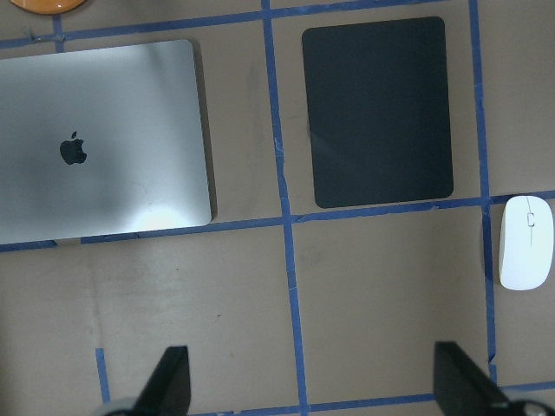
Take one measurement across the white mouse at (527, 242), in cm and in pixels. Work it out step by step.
Real span ~ 11.2 cm
Edges: (524, 289), (530, 196)
Span in the image = sqrt((530 - 524)**2 + (289 - 196)**2) = 93 px
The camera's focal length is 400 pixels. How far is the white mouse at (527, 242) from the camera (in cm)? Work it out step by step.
Distance from the camera = focal length * real span / span in the image = 400 * 11.2 / 93 = 48.2 cm
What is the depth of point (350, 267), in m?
0.488
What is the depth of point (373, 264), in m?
0.488
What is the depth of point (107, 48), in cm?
45.9
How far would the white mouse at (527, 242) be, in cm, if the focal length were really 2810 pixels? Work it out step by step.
Distance from the camera = focal length * real span / span in the image = 2810 * 11.2 / 93 = 338.4 cm
